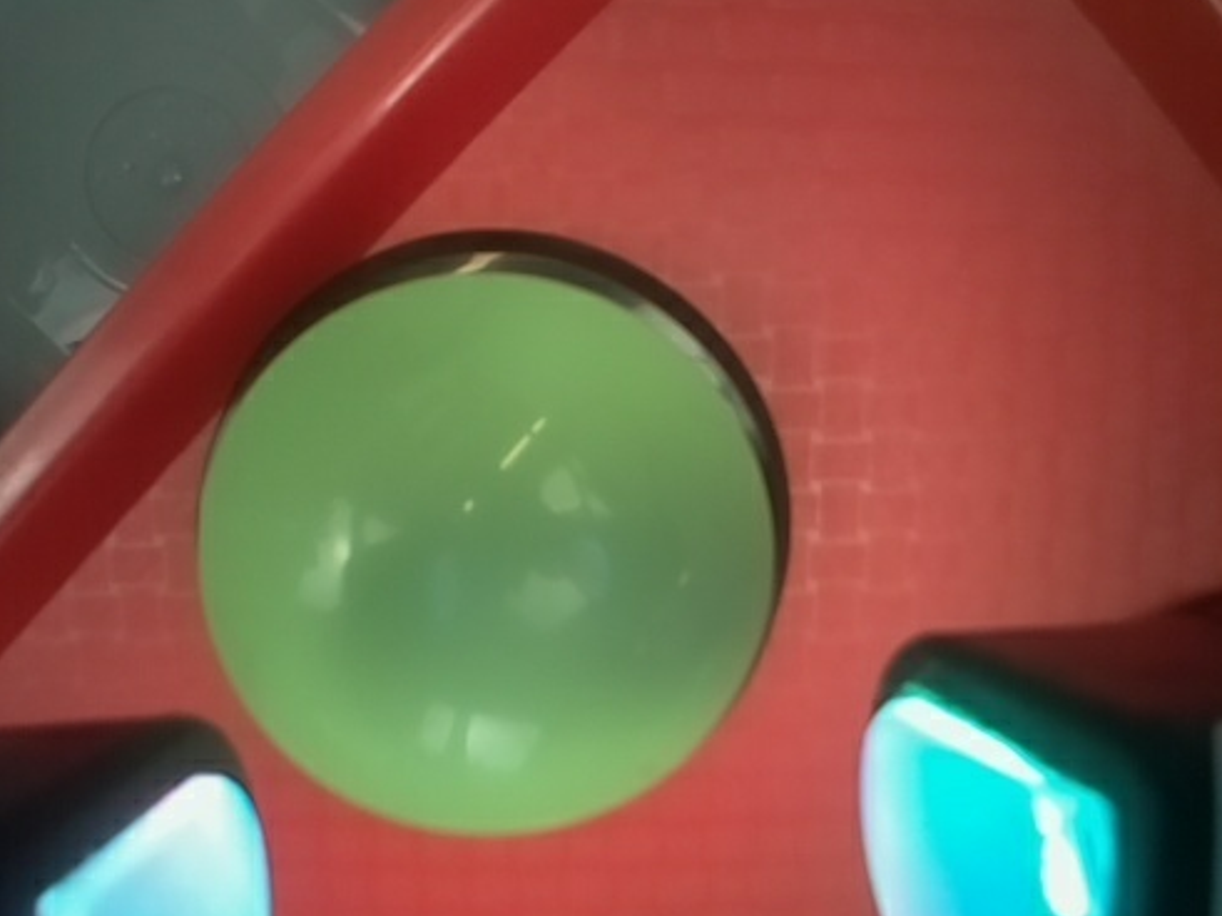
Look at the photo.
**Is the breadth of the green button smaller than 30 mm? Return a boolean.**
false

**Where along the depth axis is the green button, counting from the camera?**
97 mm

